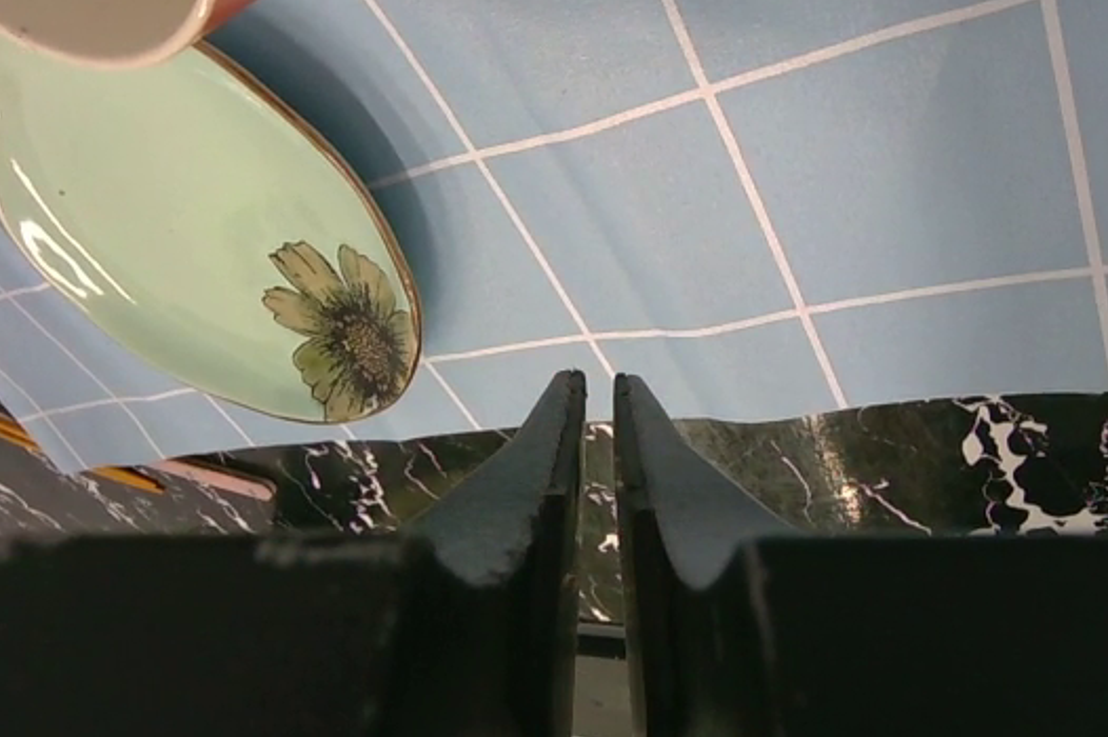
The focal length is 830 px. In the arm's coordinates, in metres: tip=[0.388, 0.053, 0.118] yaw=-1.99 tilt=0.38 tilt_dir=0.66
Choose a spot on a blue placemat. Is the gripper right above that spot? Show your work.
Blue placemat: at (731, 81)
Spot straight below the gripper: (727, 113)
Error right in the picture ≈ 0.000 m
Error up in the picture ≈ 0.010 m
Picture right, in the arm's axes = (cos(yaw), sin(yaw)) = (cos(-1.99), sin(-1.99)) = (-0.407, -0.913)
Picture up, in the arm's axes = (-sin(yaw), cos(yaw)) = (0.913, -0.407)
Move = error right × picture right + error up × picture up = 0.000 × (-0.407, -0.913) + 0.010 × (0.913, -0.407) = (0.009, -0.004) m
Goal = tip + move = (0.388, 0.053) + (0.009, -0.004) = (0.397, 0.049) m
Length of the move = √(0.009² + (-0.004)²) = 0.010 m
Lined up (within 0.02 m)? 0.010 < 0.02, so yes
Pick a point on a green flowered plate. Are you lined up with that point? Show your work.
Green flowered plate: at (184, 207)
Spot straight below the gripper: (727, 113)
Error right in the picture ≈ -0.209 m
Error up in the picture ≈ -0.072 m
Picture right, in the arm's axes = (cos(yaw), sin(yaw)) = (cos(-1.99), sin(-1.99)) = (-0.407, -0.913)
Picture up, in the arm's axes = (-sin(yaw), cos(yaw)) = (0.913, -0.407)
Move = error right × picture right + error up × picture up = -0.209 × (-0.407, -0.913) + (-0.072) × (0.913, -0.407) = (0.019, 0.220) m
Goal = tip + move = (0.388, 0.053) + (0.019, 0.220) = (0.407, 0.273) m
Length of the move = √(0.019² + 0.220²) = 0.221 m
Lined up (within 0.02 m)? 0.221 ≥ 0.02, so no
